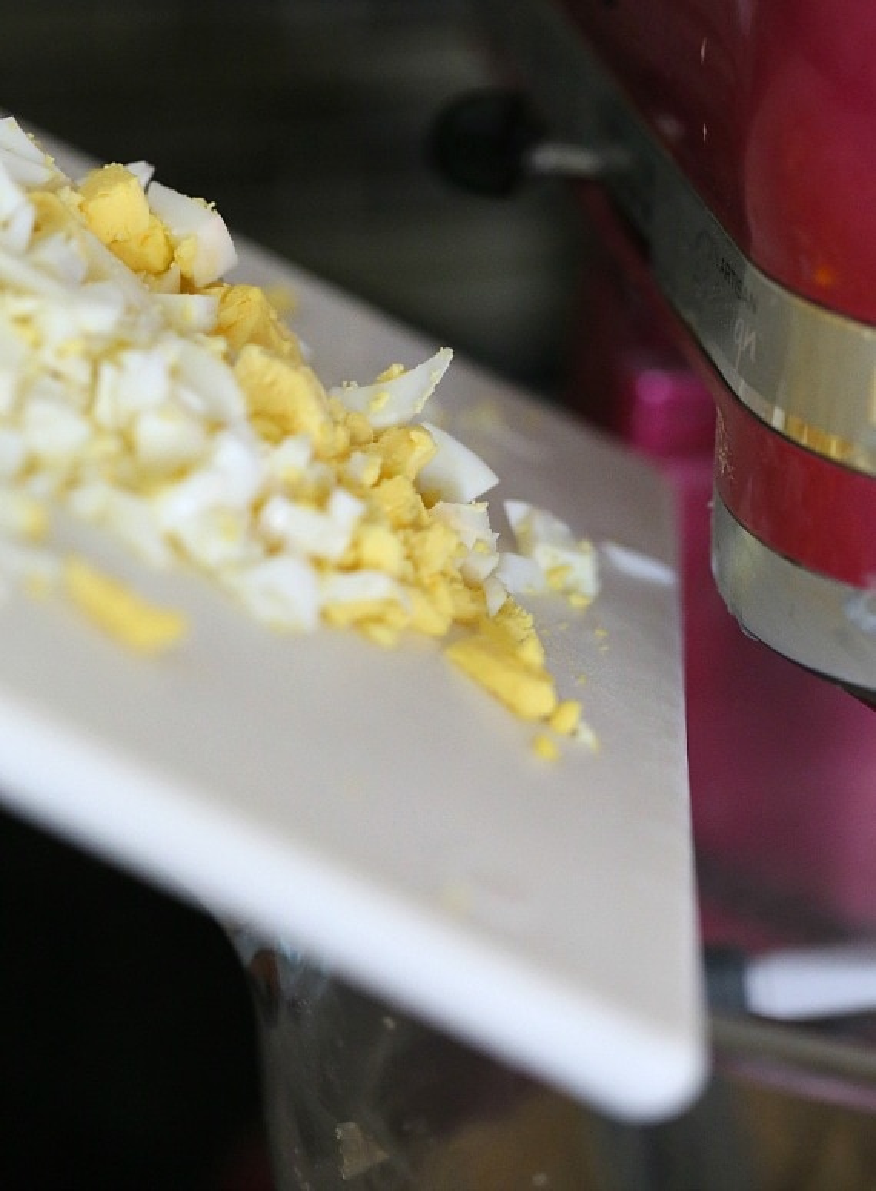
[INFO] distance between the yellow yolk crumb @ (122, 609) and the egg white piece @ (395, 392) (m): 0.08
[INFO] the yellow yolk crumb @ (122, 609) depth (m): 0.25
